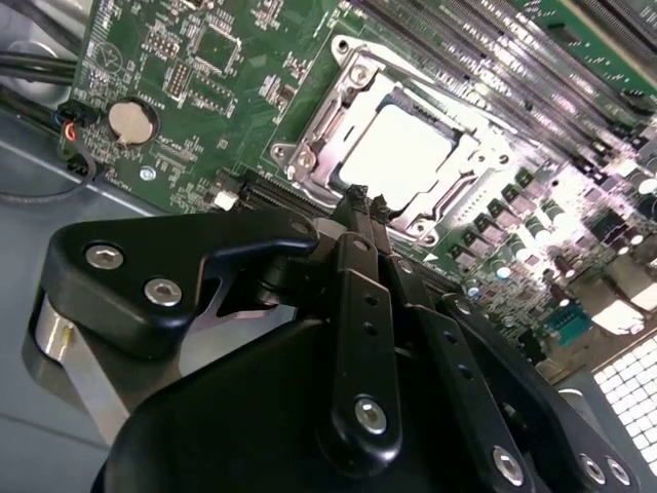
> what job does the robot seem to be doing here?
working on a computer motherboard
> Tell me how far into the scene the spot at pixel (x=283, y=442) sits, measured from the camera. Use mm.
About 61 millimetres from the camera.
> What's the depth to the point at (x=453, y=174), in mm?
I'd estimate 197 millimetres.
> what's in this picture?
A black robotic gripper is reaching over a green computer motherboard with a shiny cpu socket, memory slots and a round coin battery.
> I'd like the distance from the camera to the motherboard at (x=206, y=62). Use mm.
The motherboard at (x=206, y=62) sits about 178 millimetres away.
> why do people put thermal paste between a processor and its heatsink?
It fills tiny air gaps so heat moves from the processor to the heatsink more easily.
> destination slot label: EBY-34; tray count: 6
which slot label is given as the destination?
The destination slot label is EBY-34.
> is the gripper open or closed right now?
closed, or very nearly
